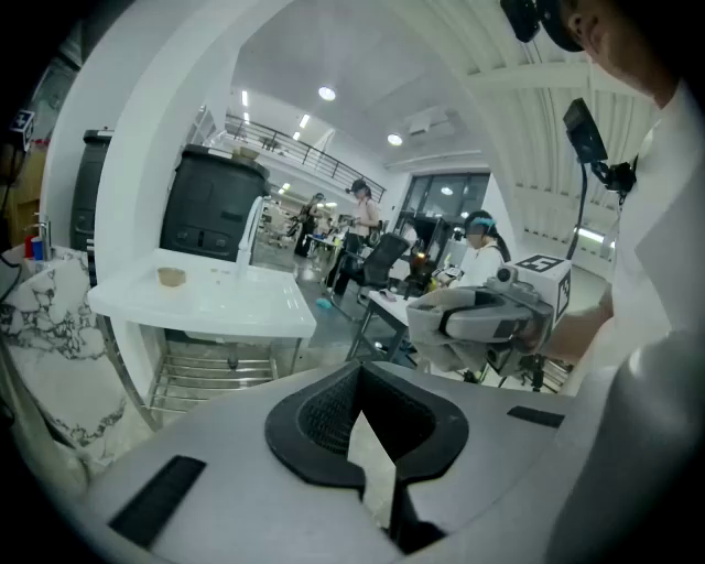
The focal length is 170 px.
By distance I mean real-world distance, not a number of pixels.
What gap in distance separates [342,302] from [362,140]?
5640mm

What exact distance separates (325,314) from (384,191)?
5.934 m

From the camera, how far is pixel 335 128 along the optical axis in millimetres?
4288

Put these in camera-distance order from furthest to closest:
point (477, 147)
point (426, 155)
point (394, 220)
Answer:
1. point (394, 220)
2. point (426, 155)
3. point (477, 147)

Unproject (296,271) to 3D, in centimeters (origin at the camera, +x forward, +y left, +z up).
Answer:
(268.2, 99.1, 18.2)

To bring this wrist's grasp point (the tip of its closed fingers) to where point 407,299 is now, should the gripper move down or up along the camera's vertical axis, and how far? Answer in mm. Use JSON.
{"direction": "down", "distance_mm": 76}

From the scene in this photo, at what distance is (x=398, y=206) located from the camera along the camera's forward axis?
18.333 ft

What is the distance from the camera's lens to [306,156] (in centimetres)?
430.9

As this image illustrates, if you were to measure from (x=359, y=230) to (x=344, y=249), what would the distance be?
297 mm

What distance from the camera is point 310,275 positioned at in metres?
2.714

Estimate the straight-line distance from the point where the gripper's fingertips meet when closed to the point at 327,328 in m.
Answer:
1.568

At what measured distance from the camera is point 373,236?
2.050 m

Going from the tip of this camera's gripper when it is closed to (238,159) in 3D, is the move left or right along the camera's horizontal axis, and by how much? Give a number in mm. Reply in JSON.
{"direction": "left", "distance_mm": 609}

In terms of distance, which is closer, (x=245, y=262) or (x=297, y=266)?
(x=245, y=262)

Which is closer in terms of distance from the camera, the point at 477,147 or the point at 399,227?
the point at 477,147

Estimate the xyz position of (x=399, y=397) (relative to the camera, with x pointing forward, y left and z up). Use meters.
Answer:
(0.067, -0.019, -0.052)

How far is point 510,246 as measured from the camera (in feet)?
9.095

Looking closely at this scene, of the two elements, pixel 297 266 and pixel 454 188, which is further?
pixel 454 188

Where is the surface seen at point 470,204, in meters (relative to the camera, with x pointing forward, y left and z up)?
(3.791, -3.075, 2.115)

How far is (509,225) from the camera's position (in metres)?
2.795

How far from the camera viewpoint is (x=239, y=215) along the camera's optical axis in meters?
0.802

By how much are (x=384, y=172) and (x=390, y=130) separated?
190.6 cm

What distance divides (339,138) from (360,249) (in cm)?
505.5

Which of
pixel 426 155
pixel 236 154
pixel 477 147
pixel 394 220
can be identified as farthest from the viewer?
pixel 394 220

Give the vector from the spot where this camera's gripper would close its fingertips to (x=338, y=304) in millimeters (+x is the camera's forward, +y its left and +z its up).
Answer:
(1993, 237, -227)

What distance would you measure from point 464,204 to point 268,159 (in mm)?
5555

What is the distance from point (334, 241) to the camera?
7.076ft
